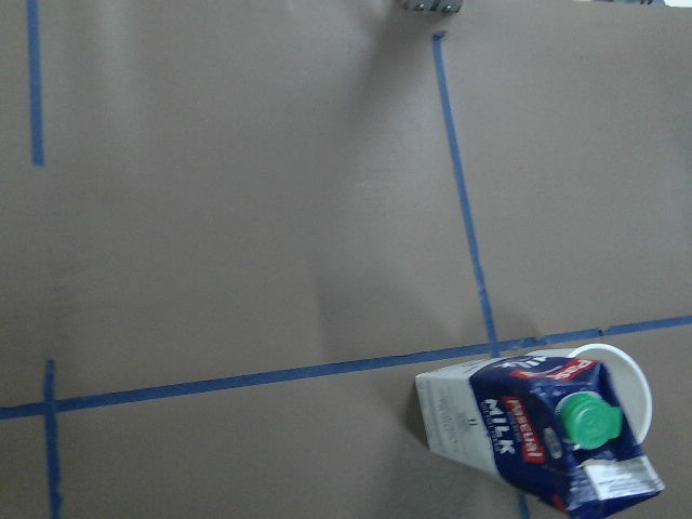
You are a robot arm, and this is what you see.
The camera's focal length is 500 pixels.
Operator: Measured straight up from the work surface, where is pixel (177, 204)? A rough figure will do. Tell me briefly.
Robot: Relative to the work surface, the height of pixel (177, 204) is 0 cm.
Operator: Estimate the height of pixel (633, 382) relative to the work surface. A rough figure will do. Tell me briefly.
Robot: Relative to the work surface, the height of pixel (633, 382) is 8 cm.
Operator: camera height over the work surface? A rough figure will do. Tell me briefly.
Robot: The lens's height over the work surface is 46 cm.
